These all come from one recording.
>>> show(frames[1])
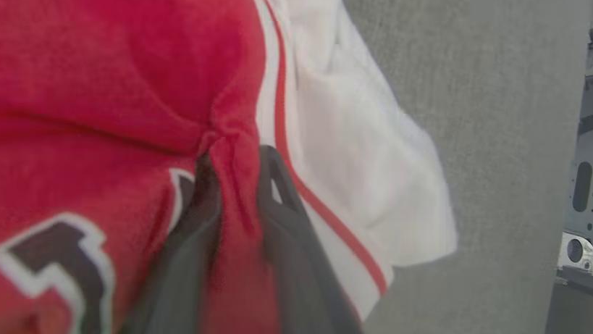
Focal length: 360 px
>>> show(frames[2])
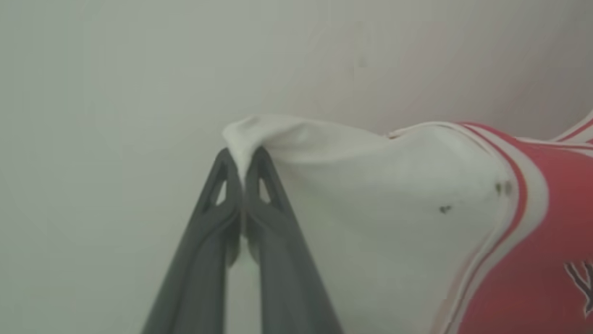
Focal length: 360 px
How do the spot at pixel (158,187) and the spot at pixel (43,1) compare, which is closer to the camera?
the spot at pixel (43,1)
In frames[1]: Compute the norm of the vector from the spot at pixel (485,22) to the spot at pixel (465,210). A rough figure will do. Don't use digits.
seventy-six millimetres
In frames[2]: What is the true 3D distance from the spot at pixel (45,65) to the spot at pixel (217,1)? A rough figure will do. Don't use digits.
one hundred forty millimetres
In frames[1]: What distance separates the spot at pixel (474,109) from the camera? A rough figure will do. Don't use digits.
one hundred forty-five millimetres
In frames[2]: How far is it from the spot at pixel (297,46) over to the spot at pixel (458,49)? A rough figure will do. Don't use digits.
one hundred forty-seven millimetres
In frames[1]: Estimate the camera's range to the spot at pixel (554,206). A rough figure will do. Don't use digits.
one hundred sixty-eight millimetres
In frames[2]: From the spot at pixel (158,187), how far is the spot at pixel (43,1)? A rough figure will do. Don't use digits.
one hundred seventy-two millimetres
